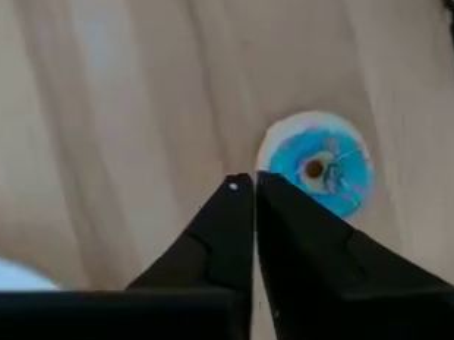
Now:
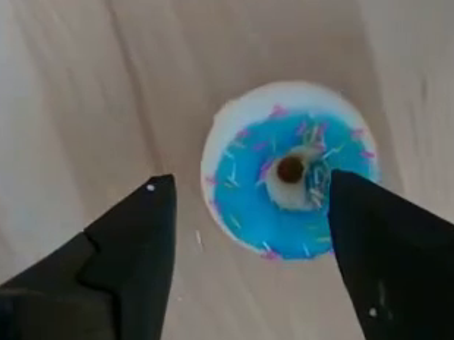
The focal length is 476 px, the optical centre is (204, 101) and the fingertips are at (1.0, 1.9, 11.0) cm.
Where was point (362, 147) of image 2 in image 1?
[362, 154]
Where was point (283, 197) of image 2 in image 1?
[309, 185]
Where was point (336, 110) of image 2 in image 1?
[345, 130]
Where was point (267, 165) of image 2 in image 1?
[301, 164]
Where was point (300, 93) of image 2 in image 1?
[322, 119]
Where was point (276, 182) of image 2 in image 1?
[305, 176]
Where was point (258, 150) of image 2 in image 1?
[295, 153]
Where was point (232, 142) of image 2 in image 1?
[278, 148]
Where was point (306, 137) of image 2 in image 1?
[326, 146]
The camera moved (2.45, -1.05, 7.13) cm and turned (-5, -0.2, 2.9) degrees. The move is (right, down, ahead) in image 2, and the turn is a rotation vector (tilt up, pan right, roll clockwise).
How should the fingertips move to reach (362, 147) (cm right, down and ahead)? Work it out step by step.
Match in image 1: (362, 154)
Lens distortion: small
Corrected for the turn = (362, 154) rotated by (5, 0.2, -2.9) degrees = (364, 104)
Parallax in y = 104 − 147 = -43 px
Pixels from centre = 104 − 101 = 3 px
Depth = (focal length × move down − pixels from centre × move ahead) ÷ parallax = (476 × (-1.05) − 3 × 7.13) ÷ (-43) = (-499.8 − 21.39) ÷ (-43) = -521.19 ÷ (-43) = 12.1 cm
Right of the camera = (x − centre x) × depth ÷ focal length = (362 − 204) × 12.1 ÷ 476 = 4.0 cm
Down from the camera = (y − centre y) × depth ÷ focal length = (147 − 101) × 12.1 ÷ 476 = 1.2 cm
From the fingertips = (right, down, depth) − fingertips = (4.0, 1.2, 12.1) − (1.0, 1.9, 11.0) = (3.0, -0.7, 1.1) cm
Between the fingers? maybe
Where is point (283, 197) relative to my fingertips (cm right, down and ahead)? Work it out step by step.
Match in image 1: (309, 185)
Lens distortion: small
Corrected for the turn = (309, 185) rotated by (5, 0.2, -2.9) degrees = (313, 137)
Parallax in y = 137 − 197 = -60 px
Pixels from centre = 137 − 101 = 36 px
Depth = (focal length × move down − pixels from centre × move ahead) ÷ parallax = (476 × (-1.05) − 36 × 7.13) ÷ (-60) = (-499.8 − 256.68) ÷ (-60) = -756.48 ÷ (-60) = 12.6 cm
Right of the camera = (x − centre x) × depth ÷ focal length = (283 − 204) × 12.6 ÷ 476 = 2.1 cm
Down from the camera = (y − centre y) × depth ÷ focal length = (197 − 101) × 12.6 ÷ 476 = 2.5 cm
From the fingertips = (right, down, depth) − fingertips = (2.1, 2.5, 12.6) − (1.0, 1.9, 11.0) = (1.1, 0.6, 1.6) cm
Between the fingers? maybe
